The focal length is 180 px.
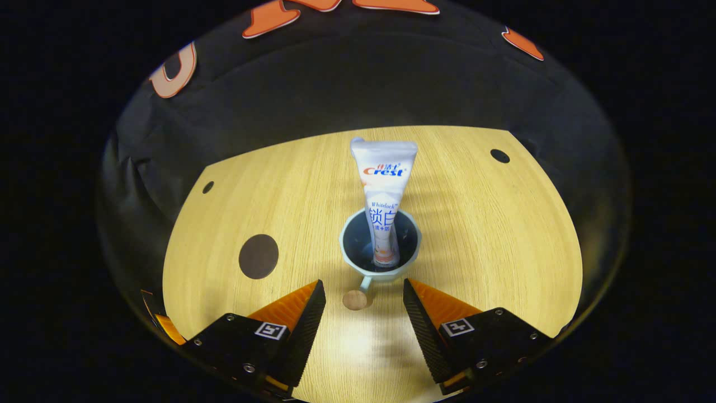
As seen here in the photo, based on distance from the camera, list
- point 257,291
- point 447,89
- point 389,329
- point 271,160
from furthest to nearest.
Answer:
point 271,160 → point 447,89 → point 257,291 → point 389,329

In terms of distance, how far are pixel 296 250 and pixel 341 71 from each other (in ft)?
1.265

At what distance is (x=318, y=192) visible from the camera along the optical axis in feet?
1.101

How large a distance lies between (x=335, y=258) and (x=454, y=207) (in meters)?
0.213

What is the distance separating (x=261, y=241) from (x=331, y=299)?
174 millimetres

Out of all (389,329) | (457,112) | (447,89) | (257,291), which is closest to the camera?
(389,329)

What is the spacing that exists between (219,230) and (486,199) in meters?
0.566

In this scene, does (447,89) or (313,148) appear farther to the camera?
(313,148)

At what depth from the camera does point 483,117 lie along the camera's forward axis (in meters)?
0.325

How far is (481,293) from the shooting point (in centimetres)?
18.1

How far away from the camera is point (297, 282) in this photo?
23.6 centimetres

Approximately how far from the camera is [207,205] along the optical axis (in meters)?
0.381

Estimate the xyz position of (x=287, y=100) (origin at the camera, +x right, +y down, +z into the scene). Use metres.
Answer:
(-0.165, -0.275, 0.319)

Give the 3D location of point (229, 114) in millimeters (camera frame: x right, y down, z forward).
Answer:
(-347, -279, 321)

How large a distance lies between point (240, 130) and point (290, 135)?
16.0 cm

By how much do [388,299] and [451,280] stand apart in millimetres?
92

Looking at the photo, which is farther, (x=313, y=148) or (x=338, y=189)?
(x=313, y=148)

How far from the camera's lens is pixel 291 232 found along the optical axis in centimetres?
29.2

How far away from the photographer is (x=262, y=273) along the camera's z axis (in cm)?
24.9

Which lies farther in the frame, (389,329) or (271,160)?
(271,160)

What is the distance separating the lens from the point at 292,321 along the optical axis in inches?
3.10

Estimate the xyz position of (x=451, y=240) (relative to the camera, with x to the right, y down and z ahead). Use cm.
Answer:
(13.9, 5.8, 24.0)

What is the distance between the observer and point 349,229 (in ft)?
0.609
